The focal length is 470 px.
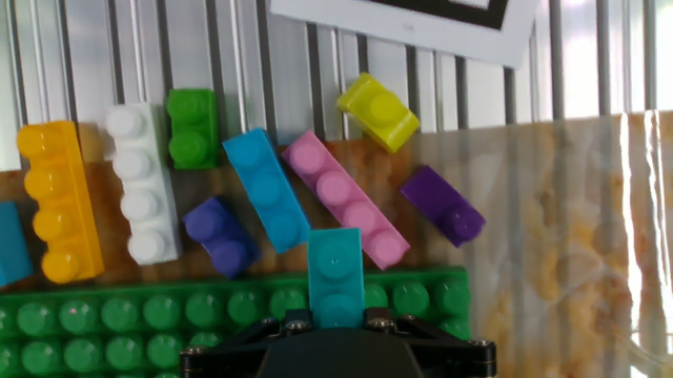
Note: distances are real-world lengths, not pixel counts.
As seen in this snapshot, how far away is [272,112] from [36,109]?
0.631 ft

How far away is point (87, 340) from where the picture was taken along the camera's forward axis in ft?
1.21

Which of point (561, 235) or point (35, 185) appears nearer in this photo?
point (35, 185)

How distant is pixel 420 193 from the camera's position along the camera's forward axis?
0.37m

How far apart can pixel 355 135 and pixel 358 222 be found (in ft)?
0.26

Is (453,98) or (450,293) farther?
(453,98)

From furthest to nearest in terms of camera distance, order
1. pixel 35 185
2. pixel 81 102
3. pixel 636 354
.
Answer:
pixel 636 354
pixel 81 102
pixel 35 185

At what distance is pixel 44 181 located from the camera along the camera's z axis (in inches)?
13.98

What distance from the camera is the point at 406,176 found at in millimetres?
400

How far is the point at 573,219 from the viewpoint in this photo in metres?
0.41

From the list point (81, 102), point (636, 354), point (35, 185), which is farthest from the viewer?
point (636, 354)

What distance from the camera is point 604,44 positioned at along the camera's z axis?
1.302ft

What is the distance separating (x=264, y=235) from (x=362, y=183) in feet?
0.31

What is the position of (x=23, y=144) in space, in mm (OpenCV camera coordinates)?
(-235, -38, 353)

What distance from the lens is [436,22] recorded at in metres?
0.39

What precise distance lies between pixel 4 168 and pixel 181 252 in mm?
160

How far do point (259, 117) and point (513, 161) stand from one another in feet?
0.71

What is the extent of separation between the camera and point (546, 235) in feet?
1.34

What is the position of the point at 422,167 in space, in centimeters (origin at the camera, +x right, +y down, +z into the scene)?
(6.9, -2.4, 40.0)

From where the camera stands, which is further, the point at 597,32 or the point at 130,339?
the point at 597,32

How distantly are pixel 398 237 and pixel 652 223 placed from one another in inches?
8.99

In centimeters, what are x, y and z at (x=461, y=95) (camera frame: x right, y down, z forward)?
(10.1, -8.4, 39.8)

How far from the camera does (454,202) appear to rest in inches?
14.28
